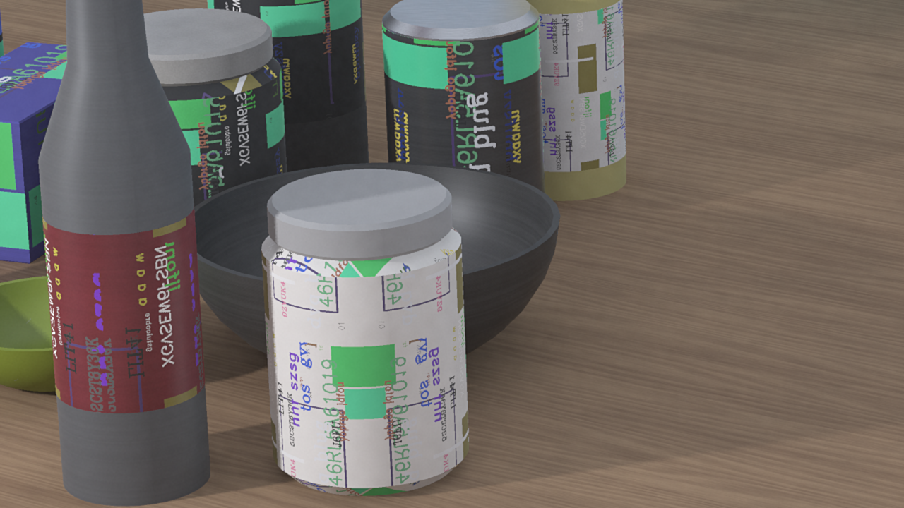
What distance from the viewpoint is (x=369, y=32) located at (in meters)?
2.160

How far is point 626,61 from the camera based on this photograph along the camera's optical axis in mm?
2089

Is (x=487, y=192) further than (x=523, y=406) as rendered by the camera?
Yes

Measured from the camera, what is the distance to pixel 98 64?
1.481 m

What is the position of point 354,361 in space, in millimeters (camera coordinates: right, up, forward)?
(-38, -42, 1503)

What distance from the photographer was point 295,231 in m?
1.498

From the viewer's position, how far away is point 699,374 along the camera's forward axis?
1641 mm

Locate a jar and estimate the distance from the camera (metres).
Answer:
(365, 331), 1.499 metres

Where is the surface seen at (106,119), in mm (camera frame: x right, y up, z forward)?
(-134, 52, 1482)

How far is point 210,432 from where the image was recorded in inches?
62.95

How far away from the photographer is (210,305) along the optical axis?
1.644 metres

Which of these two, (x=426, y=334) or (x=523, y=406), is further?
(x=523, y=406)

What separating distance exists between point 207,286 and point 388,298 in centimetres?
15.5

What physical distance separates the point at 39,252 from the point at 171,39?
0.134 meters

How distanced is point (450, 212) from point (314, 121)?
14.29 inches

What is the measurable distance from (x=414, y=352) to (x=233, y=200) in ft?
0.757

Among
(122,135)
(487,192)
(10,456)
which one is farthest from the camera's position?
(487,192)

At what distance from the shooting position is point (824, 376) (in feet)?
5.358
